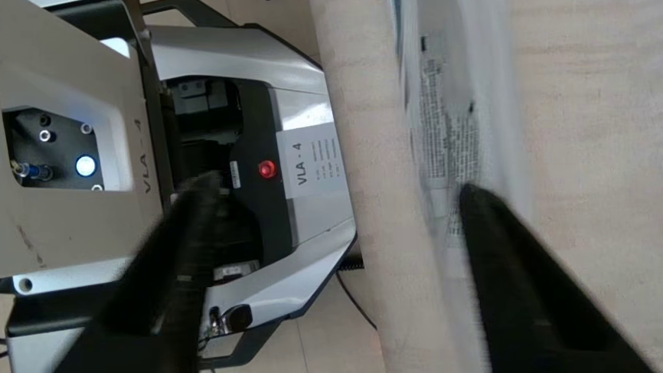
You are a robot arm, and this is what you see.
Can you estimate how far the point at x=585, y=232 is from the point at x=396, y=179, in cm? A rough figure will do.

It comes to 8 cm.

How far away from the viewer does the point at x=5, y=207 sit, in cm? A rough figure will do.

21 cm, roughly.

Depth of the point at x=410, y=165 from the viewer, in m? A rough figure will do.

I'd say 0.22 m.

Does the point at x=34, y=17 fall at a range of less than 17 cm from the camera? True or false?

False.

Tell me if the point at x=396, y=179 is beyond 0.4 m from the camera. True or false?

False.

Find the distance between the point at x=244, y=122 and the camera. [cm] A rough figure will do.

Close to 80 cm.

